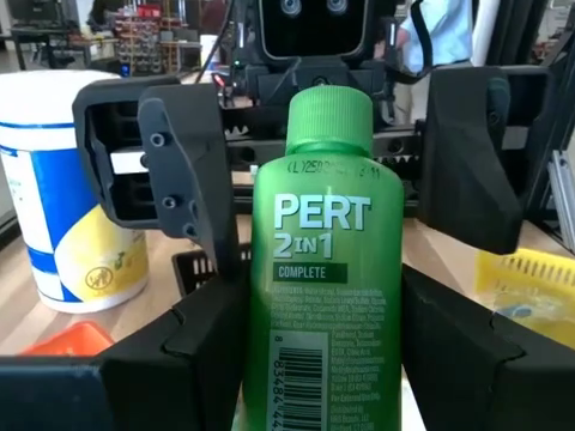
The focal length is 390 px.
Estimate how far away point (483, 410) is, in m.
0.063
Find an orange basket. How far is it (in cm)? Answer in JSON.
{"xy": [84, 339], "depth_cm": 27.2}
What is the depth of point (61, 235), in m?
0.327
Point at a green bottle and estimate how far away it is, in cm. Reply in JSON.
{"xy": [321, 383], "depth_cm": 8.2}
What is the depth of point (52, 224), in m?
0.323
